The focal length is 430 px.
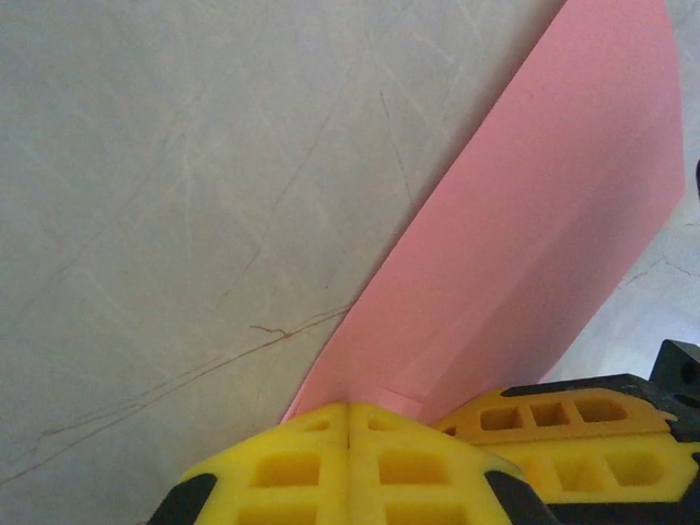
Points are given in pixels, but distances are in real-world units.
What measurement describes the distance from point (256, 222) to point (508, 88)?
0.060m

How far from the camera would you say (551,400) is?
0.113 m

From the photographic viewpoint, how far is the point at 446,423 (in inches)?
4.46

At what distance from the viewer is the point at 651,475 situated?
87mm

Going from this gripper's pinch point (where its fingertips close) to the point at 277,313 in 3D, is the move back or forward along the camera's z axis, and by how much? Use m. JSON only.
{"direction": "back", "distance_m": 0.018}

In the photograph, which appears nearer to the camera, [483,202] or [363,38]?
[363,38]

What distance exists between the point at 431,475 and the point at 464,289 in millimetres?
44

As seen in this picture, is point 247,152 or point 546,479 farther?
point 546,479

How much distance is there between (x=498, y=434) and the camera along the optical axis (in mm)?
104

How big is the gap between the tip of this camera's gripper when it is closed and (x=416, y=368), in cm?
2.1

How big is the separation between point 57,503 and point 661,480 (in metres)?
0.106

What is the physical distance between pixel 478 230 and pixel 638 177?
7.3cm

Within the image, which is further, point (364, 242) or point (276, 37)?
point (364, 242)

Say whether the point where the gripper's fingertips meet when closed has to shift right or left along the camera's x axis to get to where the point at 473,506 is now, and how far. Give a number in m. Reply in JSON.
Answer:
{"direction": "right", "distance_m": 0.016}

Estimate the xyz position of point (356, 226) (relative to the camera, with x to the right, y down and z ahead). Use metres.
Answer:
(0.002, -0.007, 0.078)

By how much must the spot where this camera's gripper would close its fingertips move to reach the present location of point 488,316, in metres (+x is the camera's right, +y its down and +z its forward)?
(0.036, -0.022, 0.018)

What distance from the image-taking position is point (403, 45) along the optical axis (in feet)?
0.230

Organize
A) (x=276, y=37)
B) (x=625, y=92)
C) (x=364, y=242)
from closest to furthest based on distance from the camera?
(x=276, y=37) < (x=364, y=242) < (x=625, y=92)

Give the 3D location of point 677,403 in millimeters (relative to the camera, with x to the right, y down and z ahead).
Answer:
(84, 35, 107)

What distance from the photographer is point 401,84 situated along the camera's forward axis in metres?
0.073

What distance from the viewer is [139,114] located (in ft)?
0.172

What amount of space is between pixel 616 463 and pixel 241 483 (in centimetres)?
8.0

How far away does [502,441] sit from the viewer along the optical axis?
10.1 cm

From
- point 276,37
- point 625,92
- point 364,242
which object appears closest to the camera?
point 276,37

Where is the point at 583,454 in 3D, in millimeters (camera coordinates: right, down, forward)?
(52, 41, 92)

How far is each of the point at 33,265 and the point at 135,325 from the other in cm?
1.5

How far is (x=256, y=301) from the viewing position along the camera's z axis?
2.80 inches
